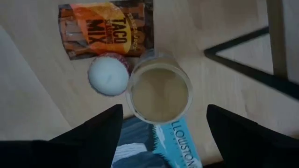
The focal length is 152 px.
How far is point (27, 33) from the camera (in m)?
0.22
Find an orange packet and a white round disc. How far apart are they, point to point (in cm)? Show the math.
Orange packet: pixel (105, 28), depth ~ 20.7 cm
White round disc: pixel (109, 74), depth ~ 20.7 cm
Gap across the image ~ 6.3 cm
Depth gap = 20.7 - 20.7 = 0.0 cm
Total distance = sqrt(gap across the image**2 + depth gap**2) = sqrt(6.3**2 + 0.0**2) = 6.3 cm
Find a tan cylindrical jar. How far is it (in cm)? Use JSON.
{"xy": [160, 93], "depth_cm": 13.3}
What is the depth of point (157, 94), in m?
0.13
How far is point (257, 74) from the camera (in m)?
0.11
